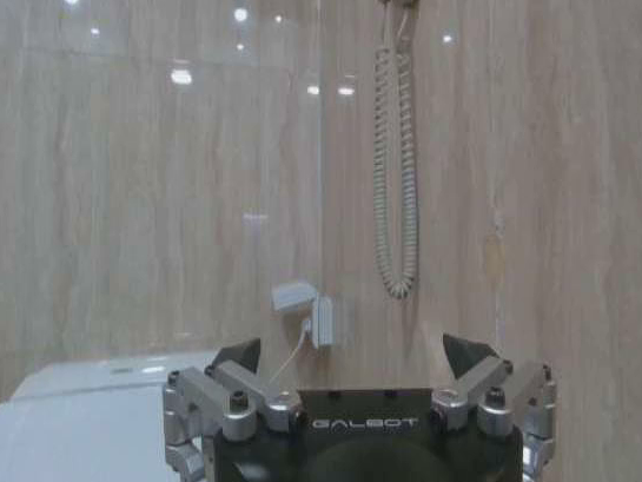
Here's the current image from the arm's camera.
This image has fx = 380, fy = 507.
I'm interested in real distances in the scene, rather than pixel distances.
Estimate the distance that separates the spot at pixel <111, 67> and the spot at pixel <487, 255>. 104.9 centimetres
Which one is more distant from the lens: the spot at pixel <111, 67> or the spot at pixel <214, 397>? the spot at pixel <111, 67>
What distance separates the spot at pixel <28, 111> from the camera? 99.3 centimetres
